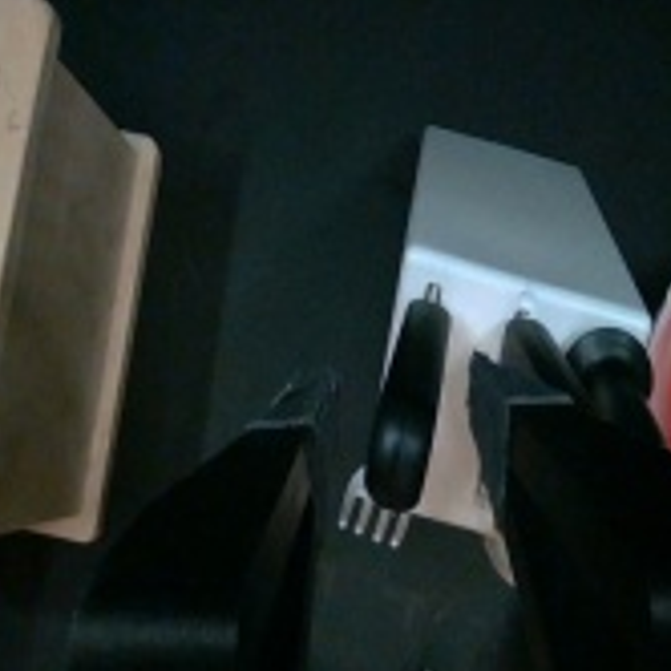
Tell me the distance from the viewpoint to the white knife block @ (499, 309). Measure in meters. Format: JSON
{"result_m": 0.169}
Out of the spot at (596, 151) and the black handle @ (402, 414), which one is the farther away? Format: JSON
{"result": "spot at (596, 151)"}
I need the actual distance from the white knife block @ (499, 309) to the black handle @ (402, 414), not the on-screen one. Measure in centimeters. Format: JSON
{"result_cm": 5.9}
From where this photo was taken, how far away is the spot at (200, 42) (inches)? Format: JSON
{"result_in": 12.6}
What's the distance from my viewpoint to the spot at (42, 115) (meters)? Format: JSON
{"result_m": 0.216}
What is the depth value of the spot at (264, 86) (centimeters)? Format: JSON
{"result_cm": 31.5}
